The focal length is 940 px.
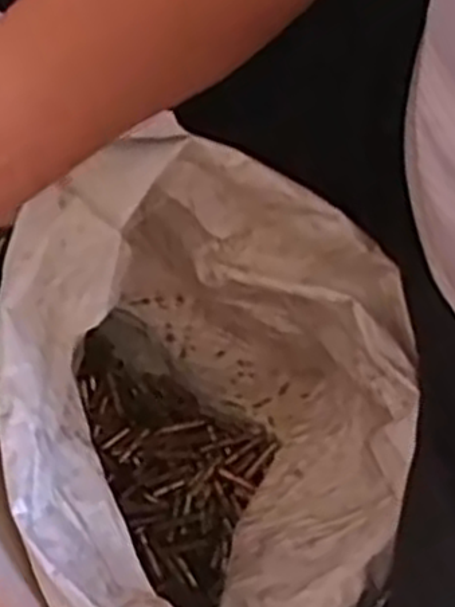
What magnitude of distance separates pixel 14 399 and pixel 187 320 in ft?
0.965

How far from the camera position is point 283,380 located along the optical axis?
74.3 cm

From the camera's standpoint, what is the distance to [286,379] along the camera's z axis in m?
0.740

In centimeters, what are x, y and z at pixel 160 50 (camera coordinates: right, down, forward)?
(-3.1, -11.3, 43.9)

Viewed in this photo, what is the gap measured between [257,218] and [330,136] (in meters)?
0.072

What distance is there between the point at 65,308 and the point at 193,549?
35.6 cm

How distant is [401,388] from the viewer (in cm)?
54.3

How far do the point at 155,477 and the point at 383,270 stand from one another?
1.109 ft

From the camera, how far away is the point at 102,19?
42.4cm

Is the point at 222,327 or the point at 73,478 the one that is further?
the point at 222,327

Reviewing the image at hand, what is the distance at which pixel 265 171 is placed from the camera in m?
0.533

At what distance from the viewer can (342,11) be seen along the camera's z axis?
0.513m

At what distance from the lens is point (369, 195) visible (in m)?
0.543

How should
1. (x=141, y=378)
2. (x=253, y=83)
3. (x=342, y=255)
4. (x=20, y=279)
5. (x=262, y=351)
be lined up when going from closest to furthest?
(x=20, y=279) < (x=253, y=83) < (x=342, y=255) < (x=262, y=351) < (x=141, y=378)

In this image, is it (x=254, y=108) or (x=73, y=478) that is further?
(x=254, y=108)

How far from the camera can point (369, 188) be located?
1.779 ft

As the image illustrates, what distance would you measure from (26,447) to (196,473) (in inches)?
14.12

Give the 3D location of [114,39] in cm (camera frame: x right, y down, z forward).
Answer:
(-5.0, -11.6, 42.9)

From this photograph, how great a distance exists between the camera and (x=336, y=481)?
0.615 m

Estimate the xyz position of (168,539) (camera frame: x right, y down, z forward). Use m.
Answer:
(-0.051, 0.205, 0.797)

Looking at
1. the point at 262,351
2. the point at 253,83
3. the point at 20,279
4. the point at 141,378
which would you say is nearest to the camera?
the point at 20,279

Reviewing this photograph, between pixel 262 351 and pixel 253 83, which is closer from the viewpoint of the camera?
pixel 253 83
